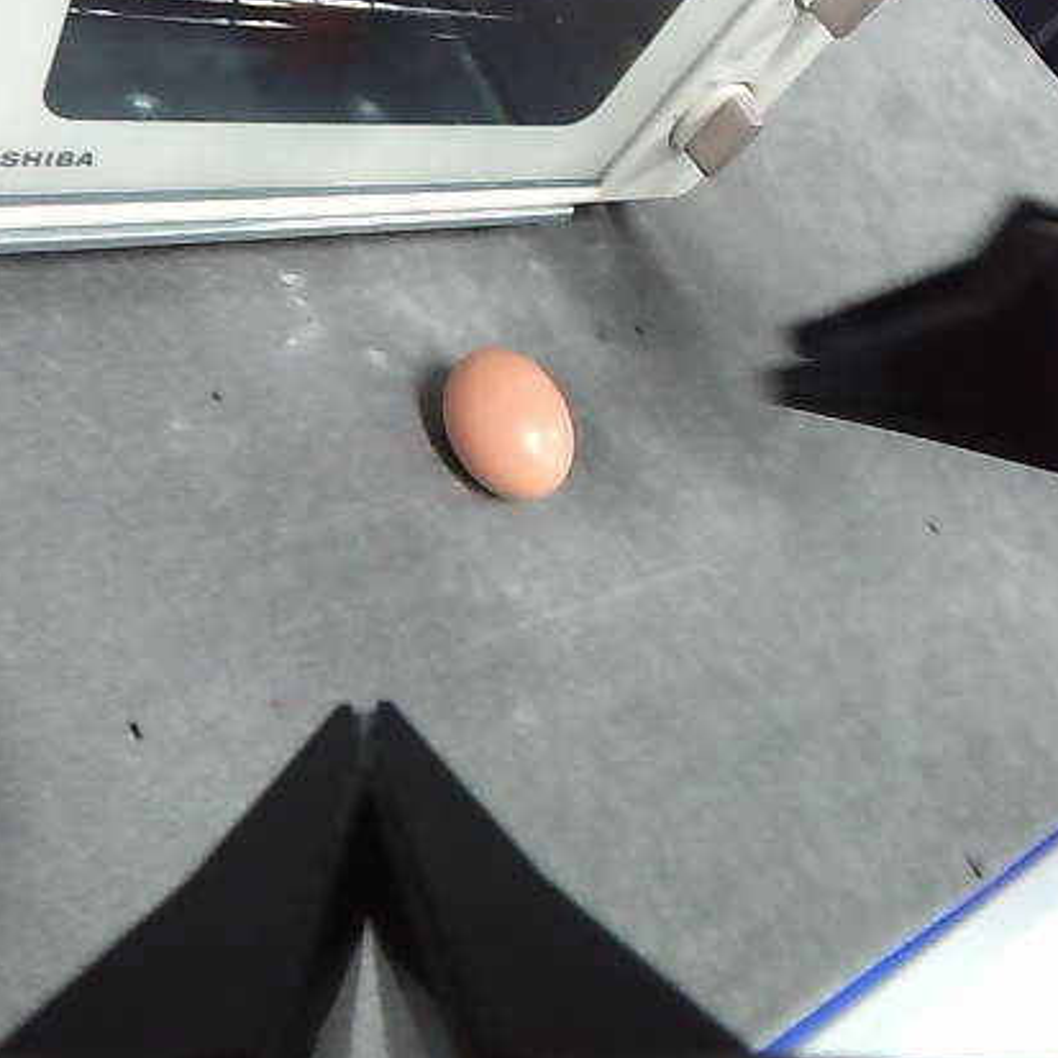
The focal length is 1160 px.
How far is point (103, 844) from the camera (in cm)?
30.4
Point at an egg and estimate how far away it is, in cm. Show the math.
Location: (511, 429)
Edge pixels: (508, 349), (508, 498)
Apparent span = 498 - 349 = 149 px
Actual span ~ 5.5 cm
Depth = focal length * actual span / apparent span = 1160 * 5.5 / 149 = 42.8 cm
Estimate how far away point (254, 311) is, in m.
0.428
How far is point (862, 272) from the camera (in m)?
0.640
